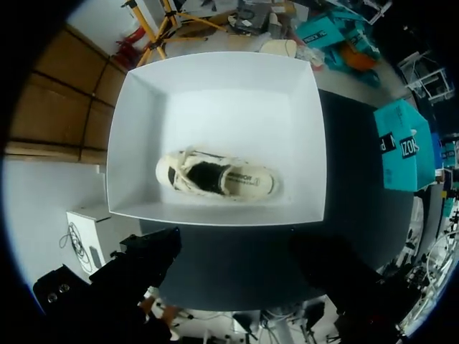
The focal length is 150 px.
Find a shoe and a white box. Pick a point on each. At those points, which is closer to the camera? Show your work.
Shoe: pixel (201, 173), depth ~ 27.4 cm
White box: pixel (246, 105), depth ~ 34.3 cm
Compare the depths: 27.4 < 34.3
Closer to the camera: shoe
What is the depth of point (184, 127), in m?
0.344
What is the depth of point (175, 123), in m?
0.345
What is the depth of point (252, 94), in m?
0.343
